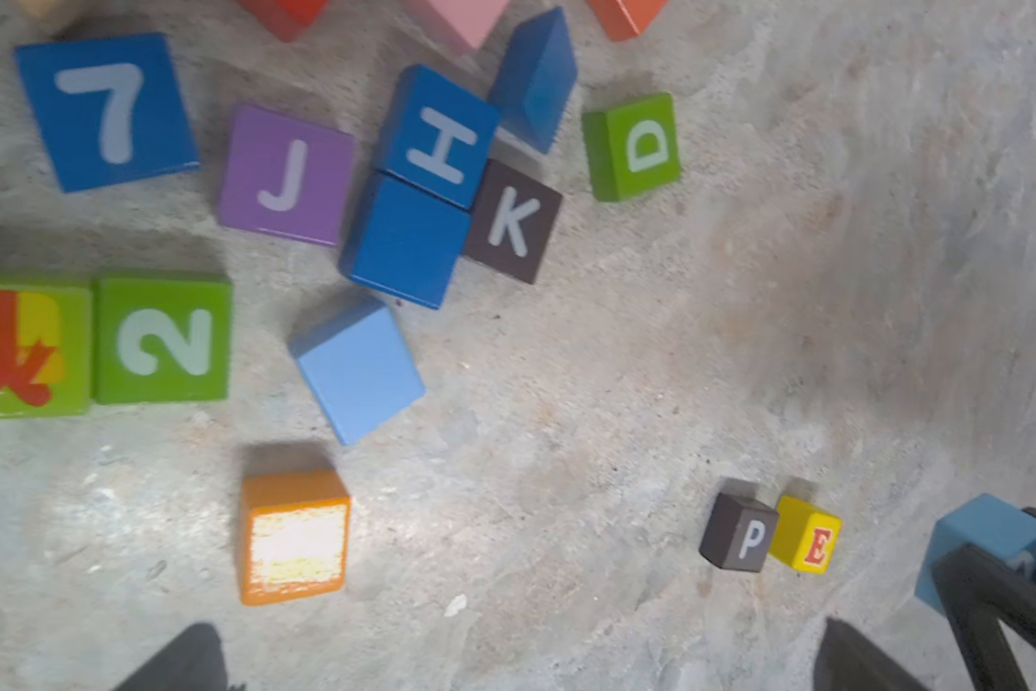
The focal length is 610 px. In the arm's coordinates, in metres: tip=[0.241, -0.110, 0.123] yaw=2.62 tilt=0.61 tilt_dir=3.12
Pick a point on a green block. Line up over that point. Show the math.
Green block: at (632, 134)
Where the gripper would land: (349, 423)
Gap right in the picture ≈ 0.099 m
Gap up in the picture ≈ 0.077 m
Picture right, in the arm's axes = (cos(yaw), sin(yaw)) = (cos(2.62), sin(2.62)) = (-0.867, 0.498)
Picture up, in the arm's axes = (-sin(yaw), cos(yaw)) = (-0.498, -0.867)
Move = gap right × picture right + gap up × picture up = 0.099 × (-0.867, 0.498) + 0.077 × (-0.498, -0.867) = (-0.124, -0.017) m
New position = tip + move = (0.241, -0.110) + (-0.124, -0.017) = (0.117, -0.127) m
Distance to move = √((-0.124)² + (-0.017)²) = 0.125 m
Lined up before moving (within 0.02 m)? 0.125 ≥ 0.02, so no
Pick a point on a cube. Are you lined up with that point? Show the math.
Cube: at (101, 88)
Where the gripper would land: (349, 423)
Gap right in the picture ≈ -0.051 m
Gap up in the picture ≈ 0.084 m
Picture right, in the arm's axes = (cos(yaw), sin(yaw)) = (cos(2.62), sin(2.62)) = (-0.867, 0.498)
Picture up, in the arm's axes = (-sin(yaw), cos(yaw)) = (-0.498, -0.867)
Move = gap right × picture right + gap up × picture up = -0.051 × (-0.867, 0.498) + 0.084 × (-0.498, -0.867) = (0.002, -0.098) m
New position = tip + move = (0.241, -0.110) + (0.002, -0.098) = (0.243, -0.208) m
Distance to move = √(0.002² + (-0.098)²) = 0.098 m
Lined up (within 0.02 m)? 0.098 ≥ 0.02, so no
